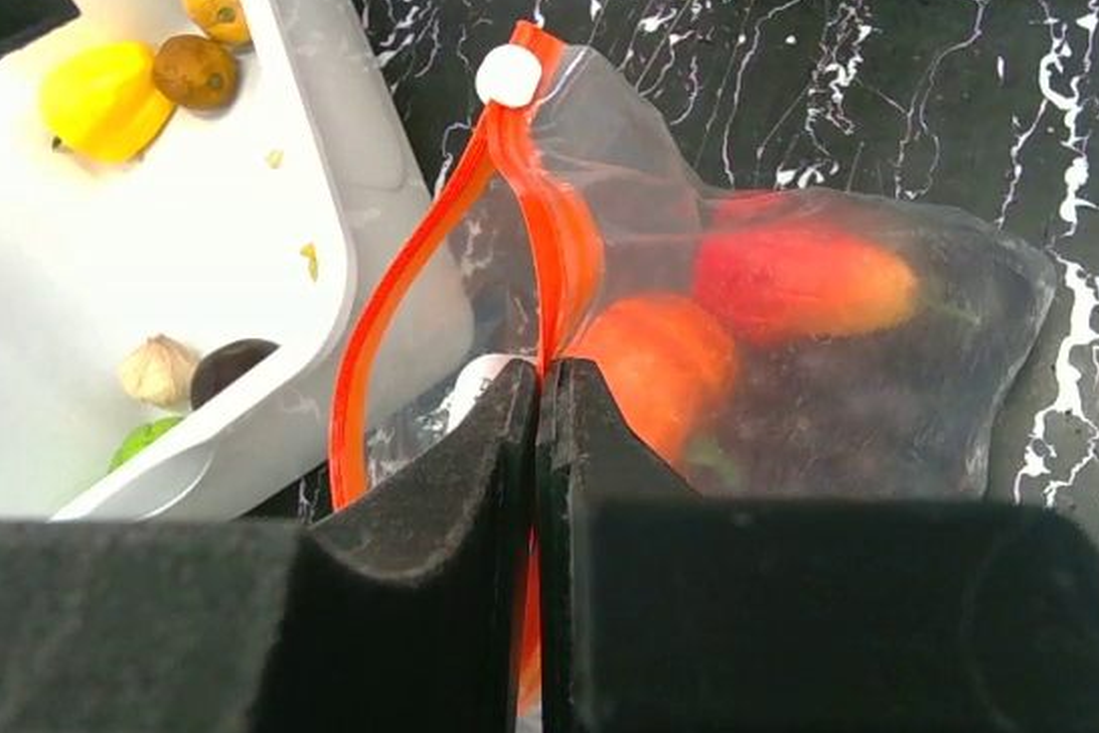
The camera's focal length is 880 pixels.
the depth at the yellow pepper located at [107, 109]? 63.4 centimeters
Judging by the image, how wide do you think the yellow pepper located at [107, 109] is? 7.7 centimeters
